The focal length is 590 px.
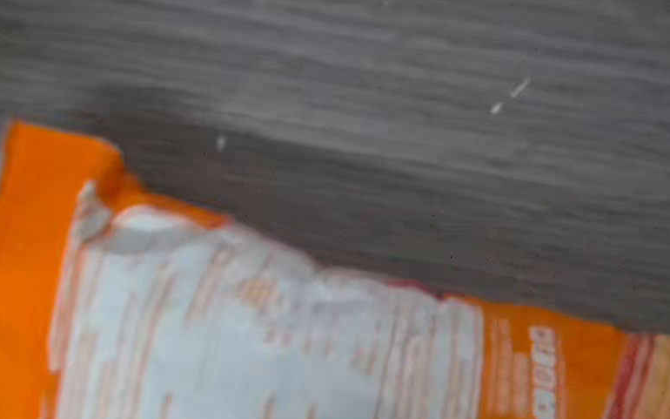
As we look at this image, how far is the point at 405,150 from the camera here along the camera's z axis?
12.0cm

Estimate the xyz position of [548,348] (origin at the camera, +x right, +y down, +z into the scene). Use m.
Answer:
(0.029, 0.018, 0.077)

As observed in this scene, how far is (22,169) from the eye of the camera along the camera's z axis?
0.092m

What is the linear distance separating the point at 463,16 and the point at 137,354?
0.281ft

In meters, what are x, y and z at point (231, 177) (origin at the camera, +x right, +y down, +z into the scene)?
(-0.021, -0.005, 0.124)

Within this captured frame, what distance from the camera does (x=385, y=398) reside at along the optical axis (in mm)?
73

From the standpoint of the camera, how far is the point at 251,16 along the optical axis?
0.128m

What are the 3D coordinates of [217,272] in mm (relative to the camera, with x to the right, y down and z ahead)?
(-16, 9, 82)

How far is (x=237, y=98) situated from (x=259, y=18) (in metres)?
0.015

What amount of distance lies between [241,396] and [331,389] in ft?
0.038

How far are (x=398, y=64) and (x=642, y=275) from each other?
62mm

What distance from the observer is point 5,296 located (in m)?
0.085

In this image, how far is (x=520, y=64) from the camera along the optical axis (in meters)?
0.119

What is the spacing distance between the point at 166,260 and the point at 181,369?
0.015 meters

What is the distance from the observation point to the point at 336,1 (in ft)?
0.412

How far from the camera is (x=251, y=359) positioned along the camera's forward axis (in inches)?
2.98

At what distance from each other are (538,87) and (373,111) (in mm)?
32

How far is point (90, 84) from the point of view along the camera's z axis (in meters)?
0.130

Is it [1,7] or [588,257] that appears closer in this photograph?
[588,257]
